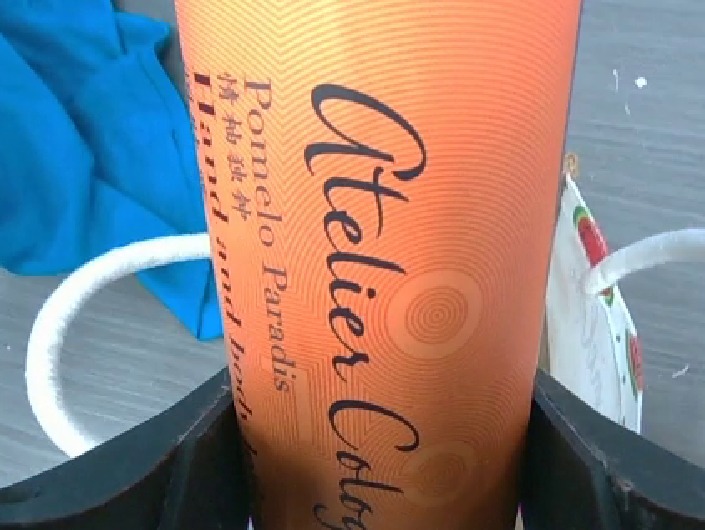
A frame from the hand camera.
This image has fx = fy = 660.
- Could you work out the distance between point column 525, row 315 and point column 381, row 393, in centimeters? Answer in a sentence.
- I get 2.5 cm.
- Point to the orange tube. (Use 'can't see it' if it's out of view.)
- column 380, row 223
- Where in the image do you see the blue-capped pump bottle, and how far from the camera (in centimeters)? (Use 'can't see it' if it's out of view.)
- can't see it
